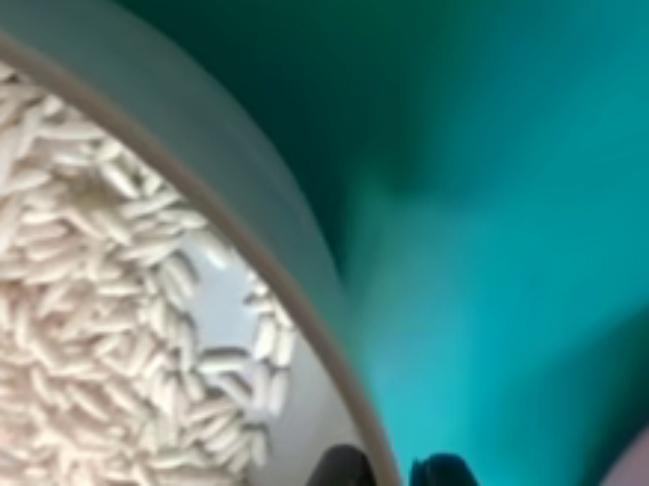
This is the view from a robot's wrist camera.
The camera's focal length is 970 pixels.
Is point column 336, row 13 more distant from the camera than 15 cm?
no
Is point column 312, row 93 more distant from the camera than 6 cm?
yes
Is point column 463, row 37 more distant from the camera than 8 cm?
yes
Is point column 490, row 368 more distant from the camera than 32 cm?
no
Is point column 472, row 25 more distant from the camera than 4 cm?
yes
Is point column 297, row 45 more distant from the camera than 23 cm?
no
